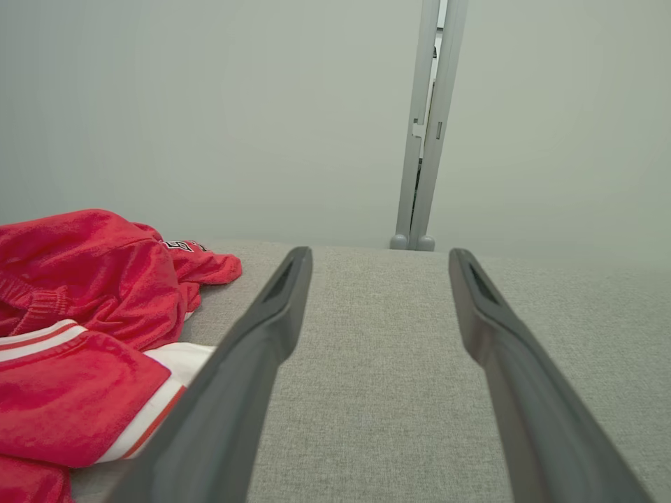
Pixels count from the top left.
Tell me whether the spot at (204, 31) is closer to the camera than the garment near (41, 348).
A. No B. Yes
A. No
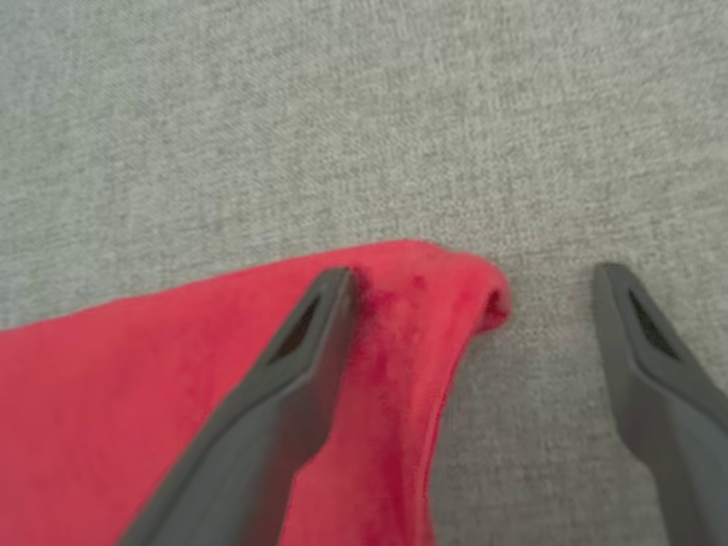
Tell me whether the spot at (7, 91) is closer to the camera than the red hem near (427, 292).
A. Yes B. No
B. No
